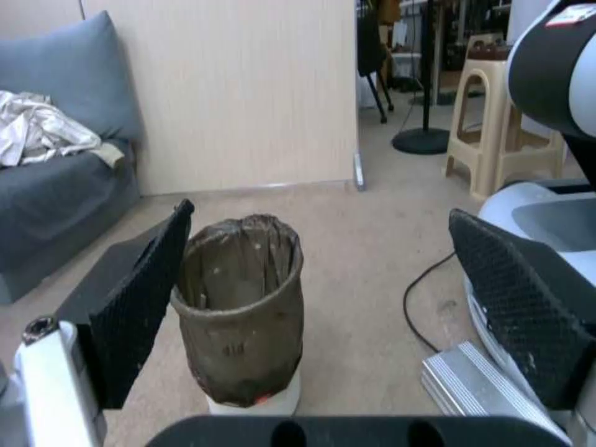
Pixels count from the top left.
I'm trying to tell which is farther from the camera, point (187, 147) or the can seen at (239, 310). point (187, 147)
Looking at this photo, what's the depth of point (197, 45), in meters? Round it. 1.48
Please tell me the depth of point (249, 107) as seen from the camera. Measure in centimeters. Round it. 156
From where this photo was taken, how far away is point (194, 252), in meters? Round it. 0.64
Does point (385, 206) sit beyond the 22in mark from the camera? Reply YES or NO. YES.
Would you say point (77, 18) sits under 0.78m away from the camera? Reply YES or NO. NO.
